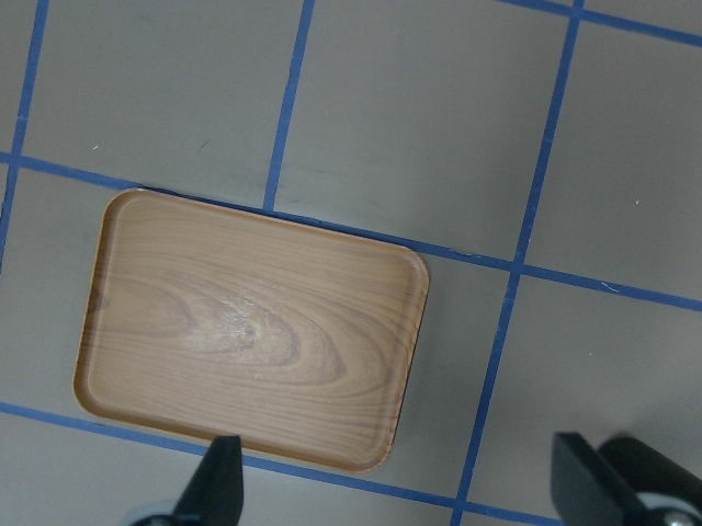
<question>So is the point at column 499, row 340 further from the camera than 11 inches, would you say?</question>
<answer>yes</answer>
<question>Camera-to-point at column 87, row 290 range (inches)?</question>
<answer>19.3 inches</answer>
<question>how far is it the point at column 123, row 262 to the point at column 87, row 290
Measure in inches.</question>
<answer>1.8 inches</answer>
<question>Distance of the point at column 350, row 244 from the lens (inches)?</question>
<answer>19.1 inches</answer>
